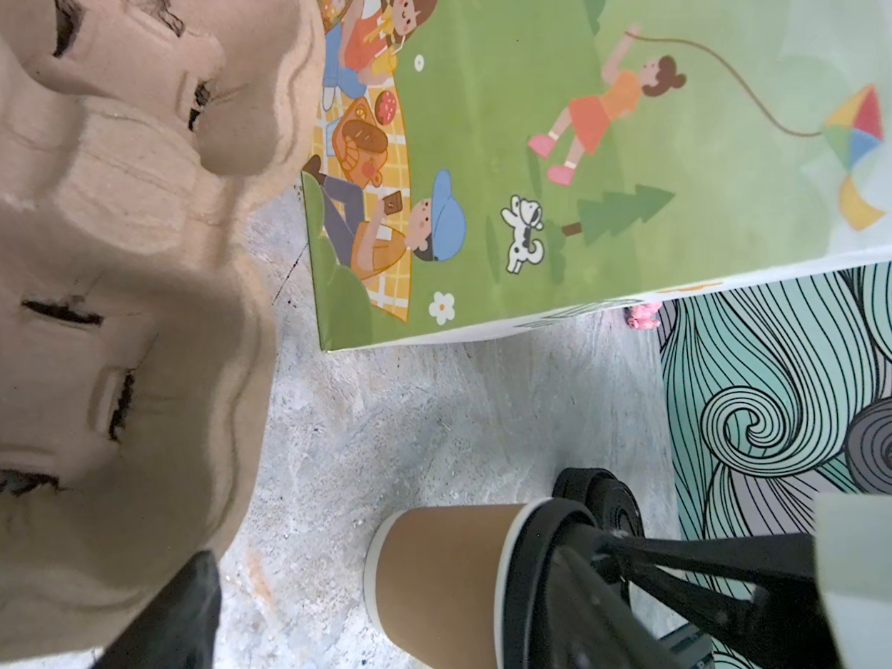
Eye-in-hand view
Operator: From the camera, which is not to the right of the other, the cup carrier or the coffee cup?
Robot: the cup carrier
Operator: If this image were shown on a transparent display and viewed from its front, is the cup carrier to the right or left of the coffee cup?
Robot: left
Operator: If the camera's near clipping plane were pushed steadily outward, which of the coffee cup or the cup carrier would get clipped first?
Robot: the cup carrier
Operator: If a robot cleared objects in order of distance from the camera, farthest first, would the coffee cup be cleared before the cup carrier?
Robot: yes
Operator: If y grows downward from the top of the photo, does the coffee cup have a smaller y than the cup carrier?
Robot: no
